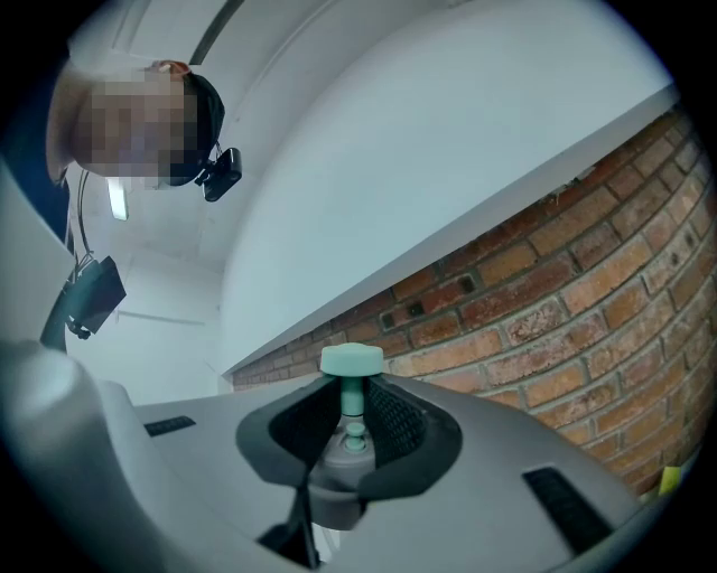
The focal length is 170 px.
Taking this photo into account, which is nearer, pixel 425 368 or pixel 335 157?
pixel 425 368

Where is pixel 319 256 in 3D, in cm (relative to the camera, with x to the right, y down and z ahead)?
(-8.4, -8.4, 39.9)

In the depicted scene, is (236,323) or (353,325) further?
(236,323)

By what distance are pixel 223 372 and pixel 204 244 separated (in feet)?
5.834

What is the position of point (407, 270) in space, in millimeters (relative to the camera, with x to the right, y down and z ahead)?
(98, -39, 304)

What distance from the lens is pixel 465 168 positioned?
0.613ft

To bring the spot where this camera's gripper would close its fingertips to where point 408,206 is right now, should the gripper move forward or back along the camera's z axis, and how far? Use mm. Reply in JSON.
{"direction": "forward", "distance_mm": 142}

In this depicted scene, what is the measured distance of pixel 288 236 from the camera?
0.564m

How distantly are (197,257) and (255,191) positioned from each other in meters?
1.636

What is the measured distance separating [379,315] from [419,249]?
0.740 ft

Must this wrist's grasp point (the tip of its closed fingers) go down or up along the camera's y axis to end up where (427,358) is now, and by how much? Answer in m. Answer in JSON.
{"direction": "down", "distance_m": 0.089}

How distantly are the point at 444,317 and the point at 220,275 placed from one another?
10.098 ft

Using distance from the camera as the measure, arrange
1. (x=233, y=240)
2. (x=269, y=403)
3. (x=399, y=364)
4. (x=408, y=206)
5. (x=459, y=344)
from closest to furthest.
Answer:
(x=269, y=403), (x=408, y=206), (x=459, y=344), (x=399, y=364), (x=233, y=240)

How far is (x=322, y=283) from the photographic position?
1.225ft

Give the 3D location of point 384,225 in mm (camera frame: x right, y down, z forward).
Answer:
(52, -113, 276)

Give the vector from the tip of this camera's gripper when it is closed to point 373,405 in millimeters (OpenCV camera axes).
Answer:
(19, 16, -16)

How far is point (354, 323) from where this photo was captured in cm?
48.0

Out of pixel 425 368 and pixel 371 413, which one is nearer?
pixel 371 413

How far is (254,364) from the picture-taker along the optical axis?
1.070 metres

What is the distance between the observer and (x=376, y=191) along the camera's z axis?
0.990 ft

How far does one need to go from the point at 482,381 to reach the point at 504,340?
8.4 cm

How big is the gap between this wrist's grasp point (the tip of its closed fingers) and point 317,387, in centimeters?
2.8

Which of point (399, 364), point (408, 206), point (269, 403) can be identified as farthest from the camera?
point (399, 364)

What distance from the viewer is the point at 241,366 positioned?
3.573 feet

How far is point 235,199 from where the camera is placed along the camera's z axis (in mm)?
1549

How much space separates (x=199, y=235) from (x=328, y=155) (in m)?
2.392

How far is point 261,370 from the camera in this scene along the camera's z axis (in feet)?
3.155
